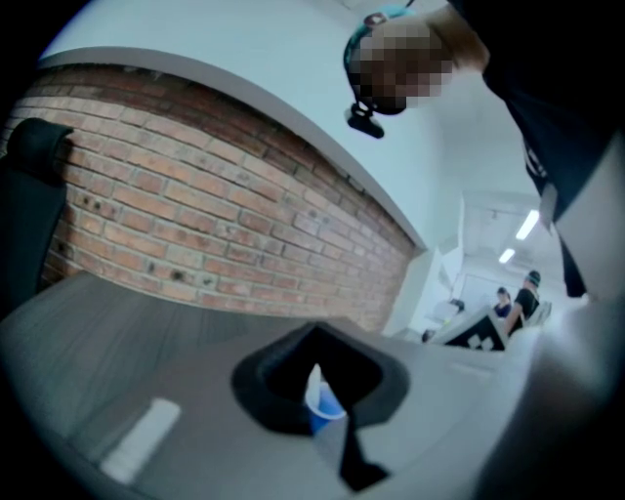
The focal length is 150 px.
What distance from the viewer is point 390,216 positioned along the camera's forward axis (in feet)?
2.734

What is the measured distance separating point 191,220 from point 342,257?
588mm

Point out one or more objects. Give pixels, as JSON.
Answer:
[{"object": "cup", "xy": [325, 409]}]

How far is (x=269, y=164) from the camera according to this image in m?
0.423

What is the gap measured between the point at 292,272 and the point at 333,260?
200 millimetres

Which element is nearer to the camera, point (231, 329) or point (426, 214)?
point (231, 329)

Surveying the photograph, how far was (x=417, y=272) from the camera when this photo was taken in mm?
1083

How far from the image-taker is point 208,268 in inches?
15.15

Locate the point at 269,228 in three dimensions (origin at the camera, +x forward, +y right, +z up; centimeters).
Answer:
(46.5, -14.3, 7.4)

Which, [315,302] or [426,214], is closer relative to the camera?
[315,302]

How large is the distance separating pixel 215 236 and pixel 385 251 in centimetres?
88.6

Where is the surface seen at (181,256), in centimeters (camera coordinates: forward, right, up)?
(33.7, -37.4, -1.6)

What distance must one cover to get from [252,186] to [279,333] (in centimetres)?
47.4

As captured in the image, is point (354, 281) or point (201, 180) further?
point (354, 281)

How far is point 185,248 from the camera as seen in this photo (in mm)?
340

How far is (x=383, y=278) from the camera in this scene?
3.023 feet

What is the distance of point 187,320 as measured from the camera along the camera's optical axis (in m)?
0.297

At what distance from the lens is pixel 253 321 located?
43.7 centimetres
